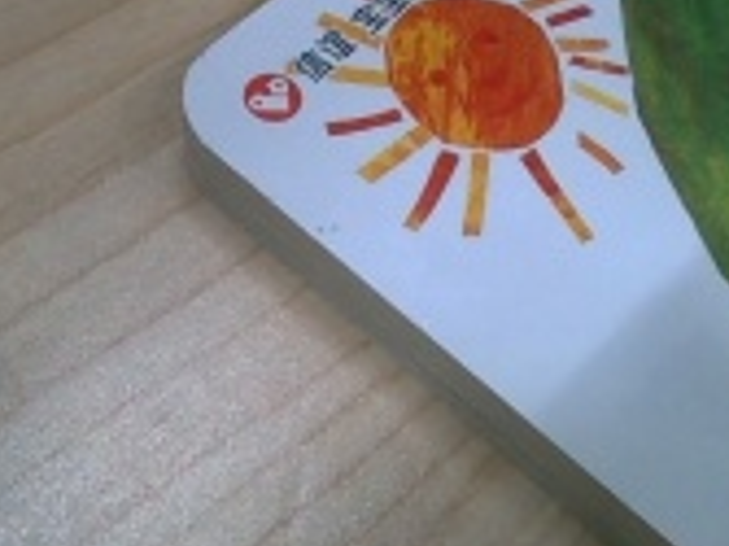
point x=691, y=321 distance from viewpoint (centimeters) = 10.9
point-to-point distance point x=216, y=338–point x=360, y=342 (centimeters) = 1.7
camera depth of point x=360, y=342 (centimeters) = 11.1
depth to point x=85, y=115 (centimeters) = 11.6
